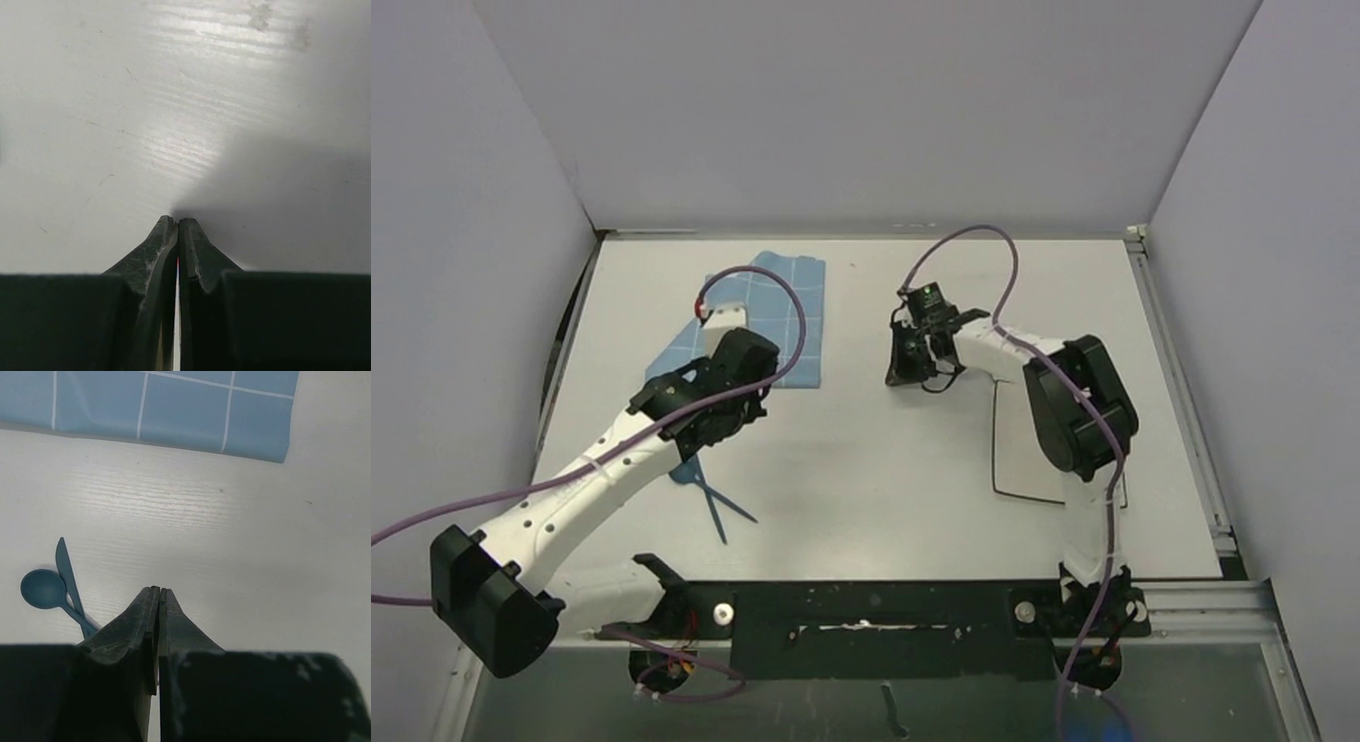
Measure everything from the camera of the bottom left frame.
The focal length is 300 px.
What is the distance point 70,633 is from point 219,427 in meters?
0.259

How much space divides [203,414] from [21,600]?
265mm

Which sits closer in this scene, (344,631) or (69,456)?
(69,456)

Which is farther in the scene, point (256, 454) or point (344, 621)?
point (344, 621)

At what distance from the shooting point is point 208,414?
0.293 m

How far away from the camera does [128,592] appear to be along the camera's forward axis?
1.028ft

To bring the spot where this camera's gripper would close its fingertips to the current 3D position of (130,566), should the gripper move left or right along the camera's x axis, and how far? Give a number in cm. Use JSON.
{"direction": "left", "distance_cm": 4.5}

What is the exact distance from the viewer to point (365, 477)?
1.027ft

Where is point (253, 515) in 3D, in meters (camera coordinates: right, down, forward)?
(0.068, -0.042, 0.312)

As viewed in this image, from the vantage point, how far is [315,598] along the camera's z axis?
320 millimetres

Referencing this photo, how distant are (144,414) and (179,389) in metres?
0.042

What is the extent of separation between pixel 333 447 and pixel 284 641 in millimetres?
204

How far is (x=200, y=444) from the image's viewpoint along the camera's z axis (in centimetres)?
29.6

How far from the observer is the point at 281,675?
3.3cm

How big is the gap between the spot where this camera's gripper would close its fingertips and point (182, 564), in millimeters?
165

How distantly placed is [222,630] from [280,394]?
244mm

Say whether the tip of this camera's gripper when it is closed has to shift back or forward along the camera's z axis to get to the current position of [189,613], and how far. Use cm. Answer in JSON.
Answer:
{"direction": "forward", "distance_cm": 16.8}

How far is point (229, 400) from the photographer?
0.970ft

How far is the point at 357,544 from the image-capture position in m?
0.317

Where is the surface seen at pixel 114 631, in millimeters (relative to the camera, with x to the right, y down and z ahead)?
(-21, 22, 88)

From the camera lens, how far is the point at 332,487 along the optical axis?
313 millimetres

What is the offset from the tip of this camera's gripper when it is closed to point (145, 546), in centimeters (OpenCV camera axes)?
(-2.9, -2.8, 16.2)

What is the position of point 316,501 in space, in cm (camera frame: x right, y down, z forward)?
(13.3, -5.6, 31.3)

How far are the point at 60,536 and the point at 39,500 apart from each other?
4.3 centimetres
